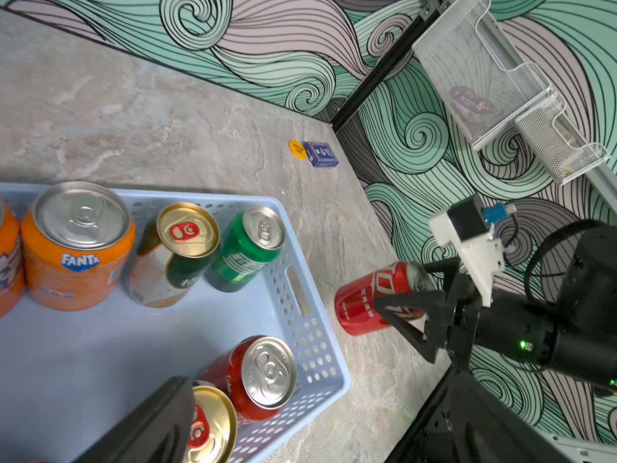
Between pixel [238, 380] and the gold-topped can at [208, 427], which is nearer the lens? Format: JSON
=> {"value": "gold-topped can at [208, 427]"}
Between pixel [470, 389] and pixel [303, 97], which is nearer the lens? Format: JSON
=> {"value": "pixel [470, 389]"}
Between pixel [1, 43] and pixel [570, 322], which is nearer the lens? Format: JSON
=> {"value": "pixel [570, 322]"}
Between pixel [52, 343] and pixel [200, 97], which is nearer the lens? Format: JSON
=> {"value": "pixel [52, 343]"}
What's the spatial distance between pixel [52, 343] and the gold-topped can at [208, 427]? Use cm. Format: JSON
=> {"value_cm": 17}
